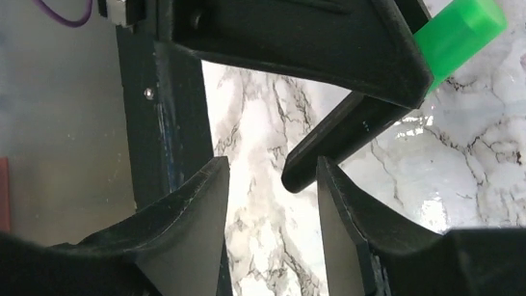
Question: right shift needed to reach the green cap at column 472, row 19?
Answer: Yep.

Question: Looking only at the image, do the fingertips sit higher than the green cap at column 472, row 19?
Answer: Nope.

